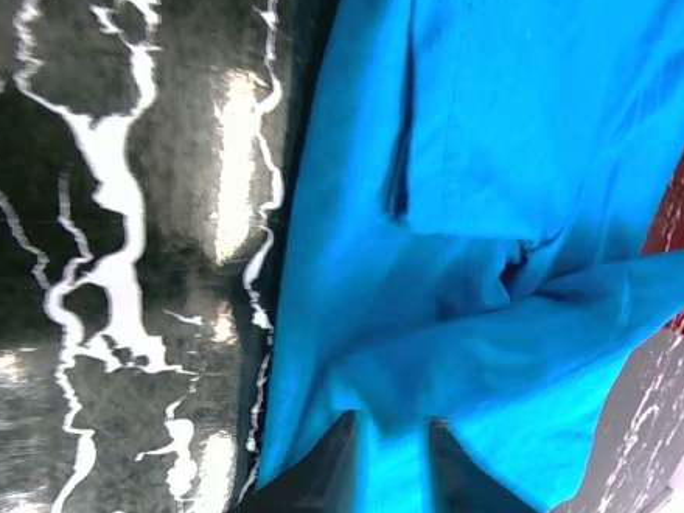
| gripper tip distance to the blue cloth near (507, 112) | 9.7 centimetres. |
